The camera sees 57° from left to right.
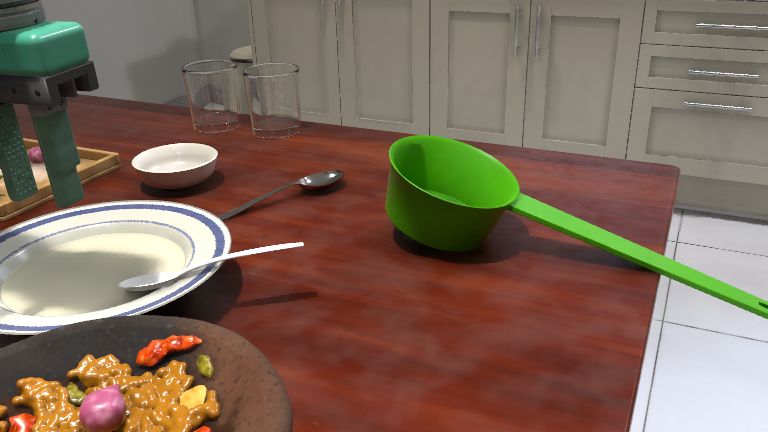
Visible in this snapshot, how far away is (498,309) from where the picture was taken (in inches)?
23.24

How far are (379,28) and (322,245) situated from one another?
2.11m

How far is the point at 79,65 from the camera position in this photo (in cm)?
48.9

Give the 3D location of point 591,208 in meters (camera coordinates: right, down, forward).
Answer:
(0.226, -0.008, 0.767)

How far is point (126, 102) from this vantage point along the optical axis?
1.20 meters

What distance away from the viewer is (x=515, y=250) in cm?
68.4

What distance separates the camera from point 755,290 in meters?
2.02

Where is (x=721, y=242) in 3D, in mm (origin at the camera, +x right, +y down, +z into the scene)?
(1095, 86, 2287)

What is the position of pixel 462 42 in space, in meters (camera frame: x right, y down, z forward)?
(0.286, -0.632, 2.568)

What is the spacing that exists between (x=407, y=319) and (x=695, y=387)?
1310 mm

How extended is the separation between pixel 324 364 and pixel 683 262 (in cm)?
191.0

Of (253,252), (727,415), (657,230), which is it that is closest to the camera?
(253,252)

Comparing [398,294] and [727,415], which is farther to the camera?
[727,415]

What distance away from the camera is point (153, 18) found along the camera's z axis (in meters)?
3.44

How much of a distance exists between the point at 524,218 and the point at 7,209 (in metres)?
0.56

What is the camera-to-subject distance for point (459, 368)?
0.52m

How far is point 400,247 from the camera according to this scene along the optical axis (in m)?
0.70

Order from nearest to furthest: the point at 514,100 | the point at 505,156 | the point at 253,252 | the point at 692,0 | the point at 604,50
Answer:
the point at 253,252
the point at 505,156
the point at 692,0
the point at 604,50
the point at 514,100

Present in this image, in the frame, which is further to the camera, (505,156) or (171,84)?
(171,84)

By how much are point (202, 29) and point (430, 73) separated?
1624 mm

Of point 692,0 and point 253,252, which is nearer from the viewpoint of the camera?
point 253,252

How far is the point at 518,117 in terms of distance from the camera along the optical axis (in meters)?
2.58

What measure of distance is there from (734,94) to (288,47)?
1.67 m
